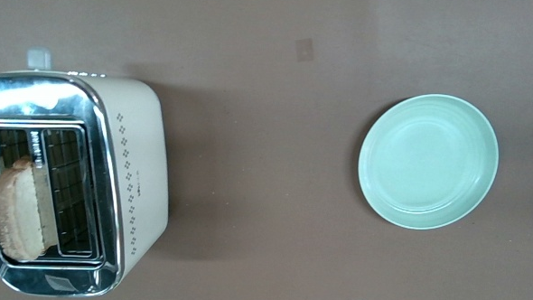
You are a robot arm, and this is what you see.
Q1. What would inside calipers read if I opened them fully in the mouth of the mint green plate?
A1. 18.7 cm.

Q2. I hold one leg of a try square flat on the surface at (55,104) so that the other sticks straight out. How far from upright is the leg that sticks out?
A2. 2 degrees.

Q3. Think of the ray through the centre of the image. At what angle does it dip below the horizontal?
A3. 80 degrees.

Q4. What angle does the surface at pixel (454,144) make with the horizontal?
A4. 3 degrees.

